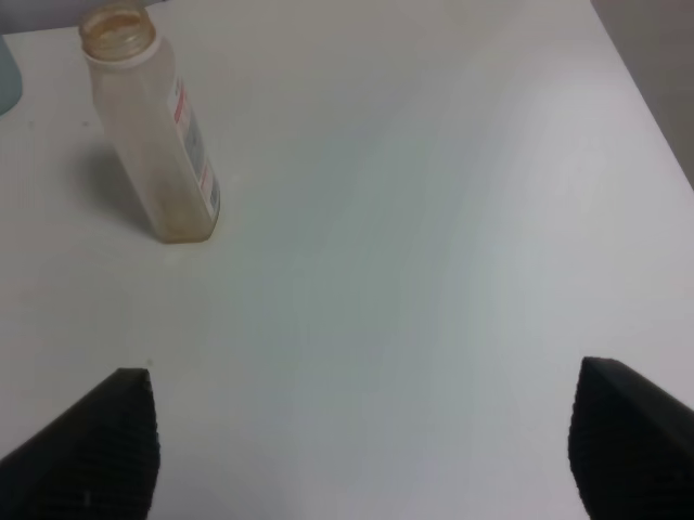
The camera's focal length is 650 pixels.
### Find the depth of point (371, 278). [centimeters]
around 38.9 centimeters

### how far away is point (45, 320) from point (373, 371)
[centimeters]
around 19.4 centimeters

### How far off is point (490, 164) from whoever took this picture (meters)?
around 0.441 meters

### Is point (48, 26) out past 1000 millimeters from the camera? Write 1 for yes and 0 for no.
0

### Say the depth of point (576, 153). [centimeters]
around 44.3 centimeters

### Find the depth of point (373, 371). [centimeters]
around 35.2 centimeters

